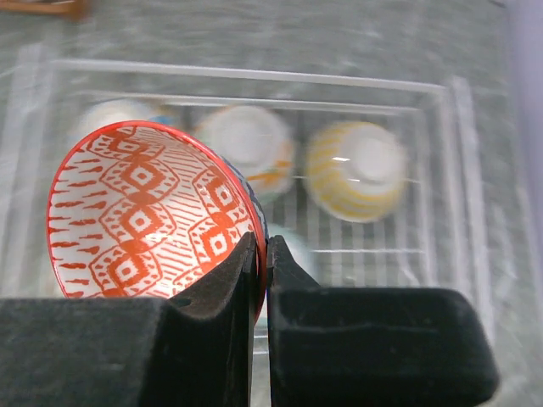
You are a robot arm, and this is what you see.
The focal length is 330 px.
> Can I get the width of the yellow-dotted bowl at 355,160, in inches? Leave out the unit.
4.3
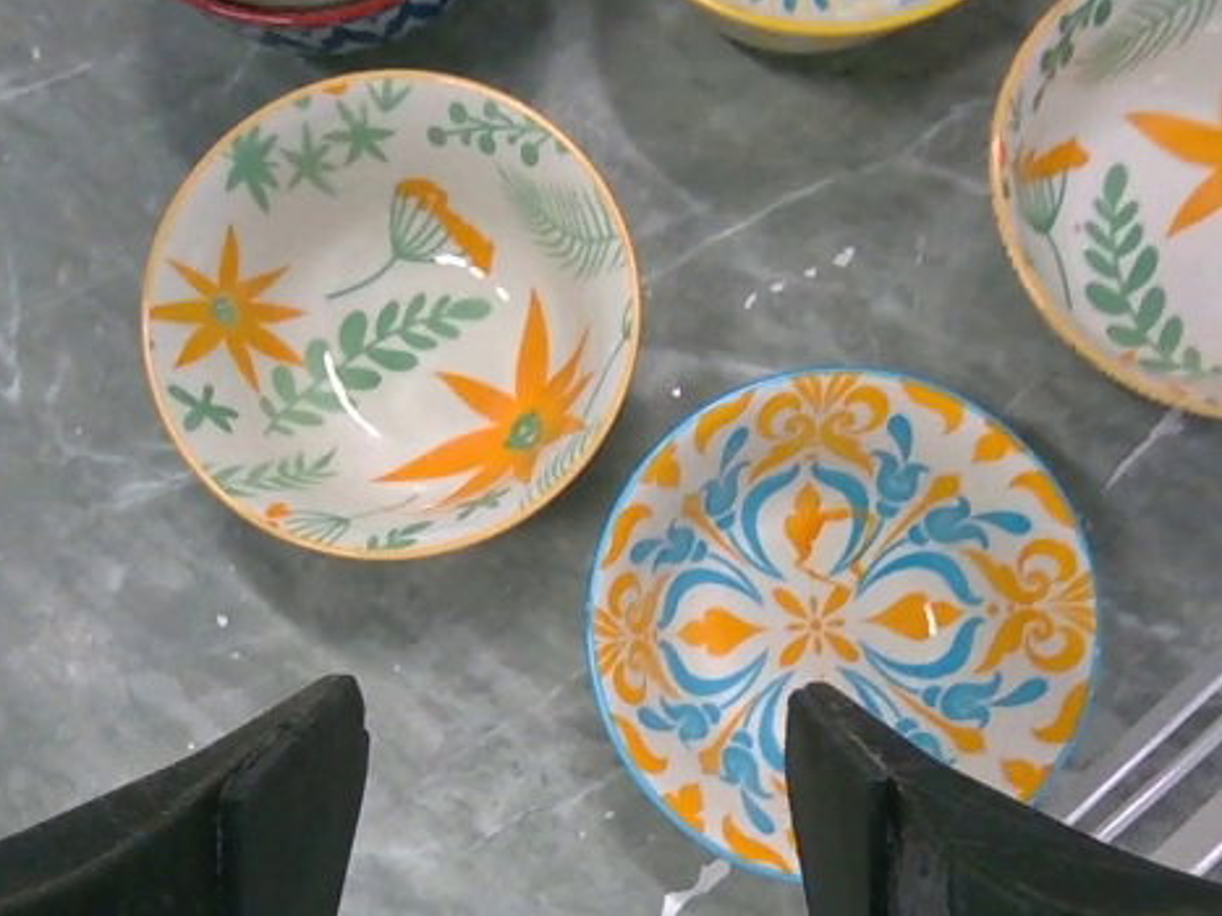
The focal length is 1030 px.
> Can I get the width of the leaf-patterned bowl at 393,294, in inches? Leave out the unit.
4.7
